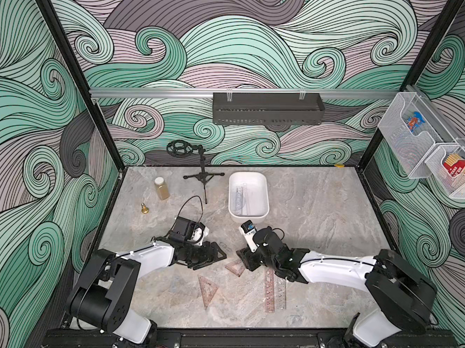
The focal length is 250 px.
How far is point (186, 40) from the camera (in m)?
0.85
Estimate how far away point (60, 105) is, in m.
0.85
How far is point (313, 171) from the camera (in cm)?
122.5
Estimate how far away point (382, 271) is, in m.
0.50
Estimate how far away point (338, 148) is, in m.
1.21
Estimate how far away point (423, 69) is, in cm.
88.2
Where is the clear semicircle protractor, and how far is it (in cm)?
(240, 199), 110.7 cm
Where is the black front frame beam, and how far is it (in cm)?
(45, 340), 76.3 cm
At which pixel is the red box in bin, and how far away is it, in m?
(457, 166), 0.668 m
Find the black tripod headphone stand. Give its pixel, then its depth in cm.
(181, 148), 97.3 cm
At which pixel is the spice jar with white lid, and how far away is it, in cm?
(163, 193), 108.7 cm
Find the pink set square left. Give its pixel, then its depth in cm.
(208, 290), 85.6 cm
